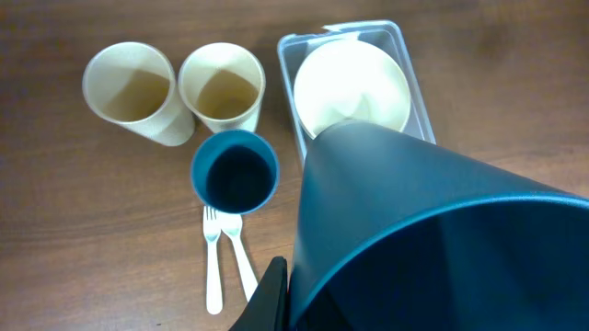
The scene depth at the spot at (20, 154) is 44.7 cm.
Relative to the camera, the spot at (557, 141) sits at a depth of 55.7 cm.
The estimated depth of the spot at (38, 86) from the camera is 46.4 cm.
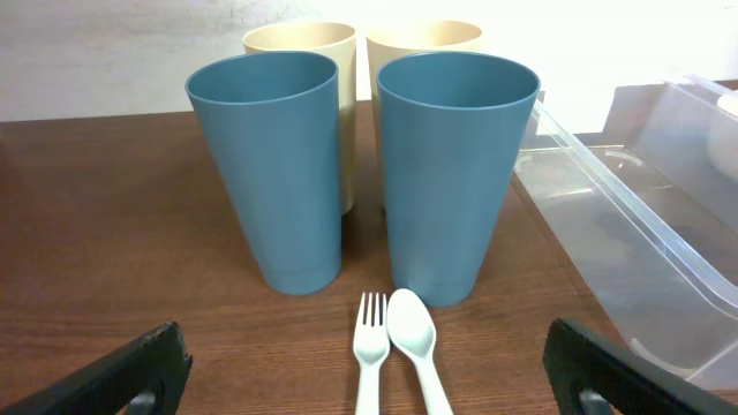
The scene depth at the spot at (299, 256) is 27.6 cm.
Relative to the camera, the spot at (396, 144) sits at a depth of 21.1 cm.
The estimated depth of the spot at (652, 391) from the camera is 6.1 cm.
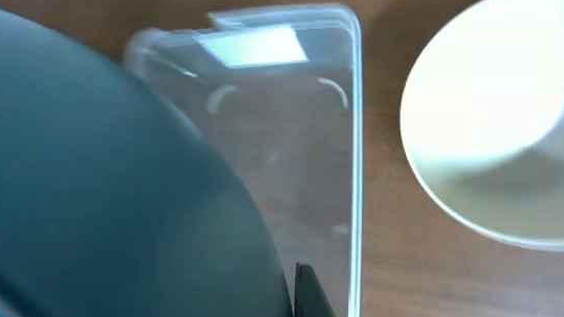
The scene depth at the spot at (247, 121) is 36.4 cm.
Relative to the camera, the spot at (401, 254) sits at a depth of 30.9 cm.
The estimated depth of the spot at (331, 184) from the camera is 33.3 cm.
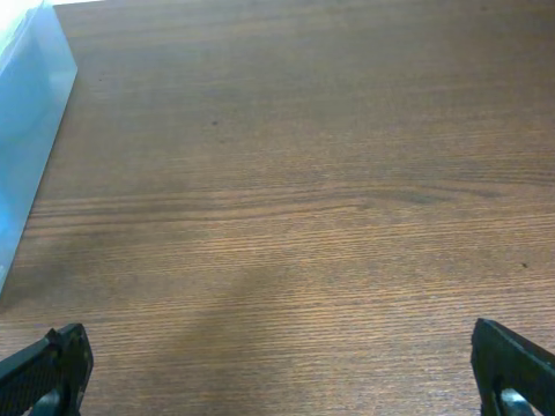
The scene depth at the spot at (333, 176) is 29.9 cm.
Relative to the camera, the spot at (433, 346) sits at a depth of 21.5 cm.
The estimated depth of the spot at (246, 283) from the camera is 24.4 cm.
